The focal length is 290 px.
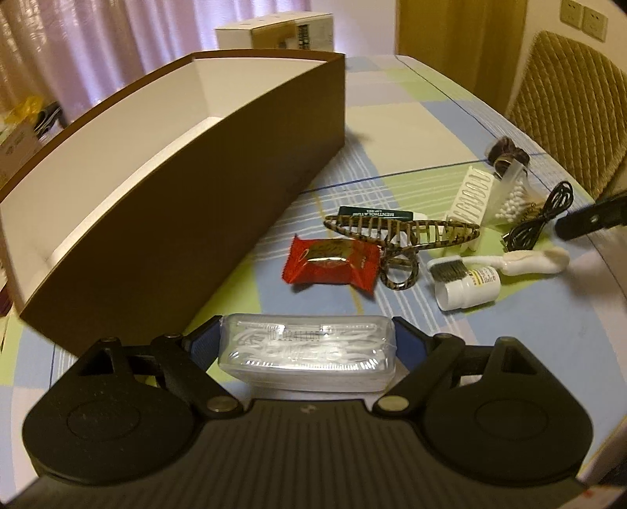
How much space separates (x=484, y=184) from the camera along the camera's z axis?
0.733 feet

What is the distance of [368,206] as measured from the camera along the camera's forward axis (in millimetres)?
274

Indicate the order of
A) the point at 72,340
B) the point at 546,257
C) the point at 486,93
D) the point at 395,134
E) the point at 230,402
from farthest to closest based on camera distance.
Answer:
the point at 486,93, the point at 395,134, the point at 546,257, the point at 72,340, the point at 230,402

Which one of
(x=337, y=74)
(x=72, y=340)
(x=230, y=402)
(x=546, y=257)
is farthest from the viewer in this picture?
(x=337, y=74)

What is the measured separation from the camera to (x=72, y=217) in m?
0.278

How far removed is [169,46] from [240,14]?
0.367m

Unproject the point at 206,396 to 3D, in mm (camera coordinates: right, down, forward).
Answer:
(-25, 37, 62)

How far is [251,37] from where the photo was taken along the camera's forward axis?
0.360 meters

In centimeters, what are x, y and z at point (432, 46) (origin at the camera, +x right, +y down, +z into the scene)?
(33.4, -54.5, 59.3)

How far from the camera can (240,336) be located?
119mm

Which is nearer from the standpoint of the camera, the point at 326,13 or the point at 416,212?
the point at 416,212

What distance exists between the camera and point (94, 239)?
112 millimetres

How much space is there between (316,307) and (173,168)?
137 mm

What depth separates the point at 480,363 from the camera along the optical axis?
3.04 inches

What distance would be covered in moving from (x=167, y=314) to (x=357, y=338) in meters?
0.133

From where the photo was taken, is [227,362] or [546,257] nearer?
[227,362]

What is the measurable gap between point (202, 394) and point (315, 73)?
25.1 cm

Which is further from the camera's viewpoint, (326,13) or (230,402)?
(326,13)

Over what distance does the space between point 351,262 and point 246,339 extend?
0.105 m

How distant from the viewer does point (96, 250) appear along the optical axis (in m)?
0.115

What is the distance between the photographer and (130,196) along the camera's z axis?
0.124 metres

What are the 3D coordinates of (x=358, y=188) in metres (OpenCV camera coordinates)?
(0.051, -0.061, 0.291)

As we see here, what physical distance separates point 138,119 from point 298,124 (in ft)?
0.798
